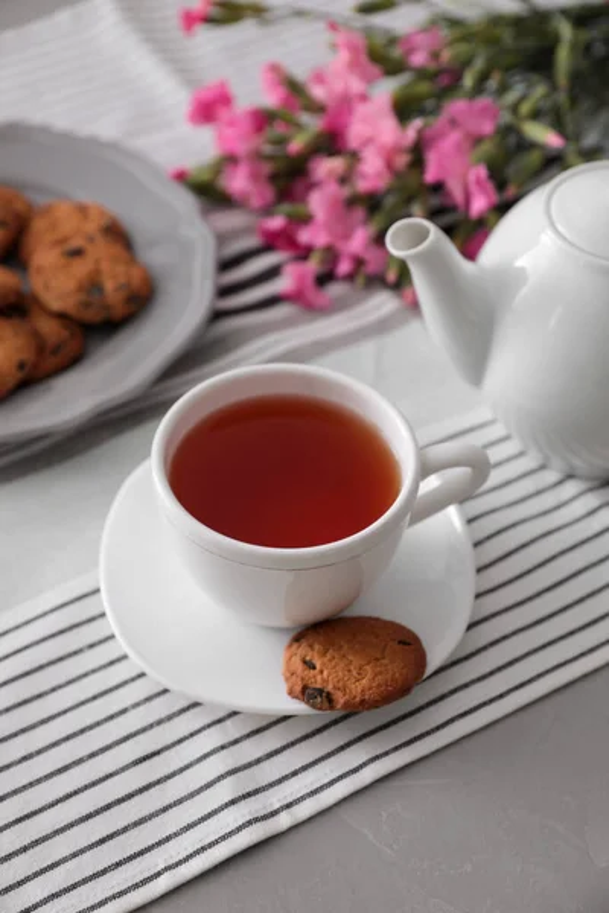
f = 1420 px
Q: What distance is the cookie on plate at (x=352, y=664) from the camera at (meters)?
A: 0.519 m
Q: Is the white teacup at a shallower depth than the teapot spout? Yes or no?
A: Yes
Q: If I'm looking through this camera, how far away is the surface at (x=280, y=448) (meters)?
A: 0.560 m
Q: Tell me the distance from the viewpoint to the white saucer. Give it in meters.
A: 0.539 m
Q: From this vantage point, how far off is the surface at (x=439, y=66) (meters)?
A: 0.724 m
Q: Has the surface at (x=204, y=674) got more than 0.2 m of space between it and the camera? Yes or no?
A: Yes
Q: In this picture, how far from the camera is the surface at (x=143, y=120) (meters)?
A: 0.811 m
